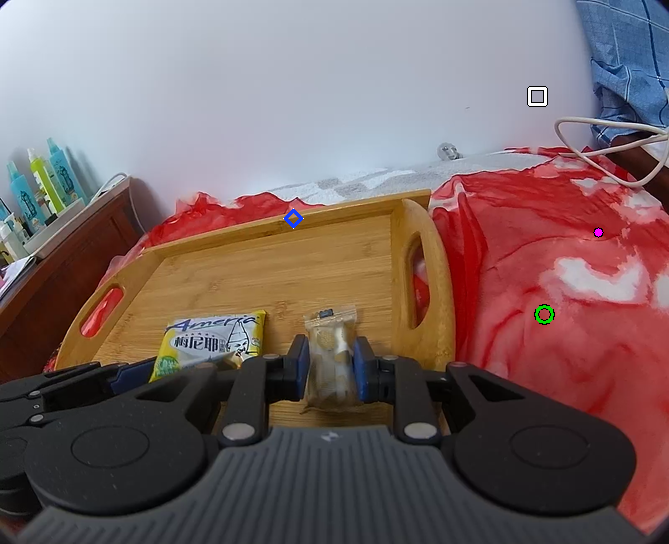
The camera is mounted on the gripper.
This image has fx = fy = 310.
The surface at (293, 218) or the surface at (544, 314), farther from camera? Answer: The surface at (293, 218) is deeper.
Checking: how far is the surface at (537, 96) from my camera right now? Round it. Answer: Close to 39 cm.
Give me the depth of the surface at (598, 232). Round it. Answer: Around 21 cm.
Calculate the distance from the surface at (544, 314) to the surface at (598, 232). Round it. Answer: 14 cm
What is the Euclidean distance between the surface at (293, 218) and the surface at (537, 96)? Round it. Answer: I'd say 47 cm.
